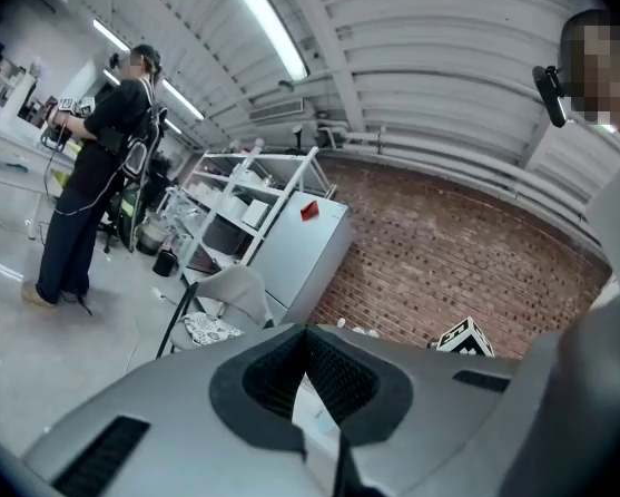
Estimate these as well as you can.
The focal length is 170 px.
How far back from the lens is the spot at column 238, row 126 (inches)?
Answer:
125.6 in, roughly.
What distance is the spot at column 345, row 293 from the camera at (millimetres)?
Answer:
Close to 1605 mm.
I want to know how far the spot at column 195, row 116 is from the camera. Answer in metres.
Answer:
The depth is 2.610 m.
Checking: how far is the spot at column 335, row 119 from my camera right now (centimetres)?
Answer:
It's roughly 202.2 cm from the lens.
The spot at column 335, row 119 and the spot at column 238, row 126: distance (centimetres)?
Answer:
About 255.6 cm.
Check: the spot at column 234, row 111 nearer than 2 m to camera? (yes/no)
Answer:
No
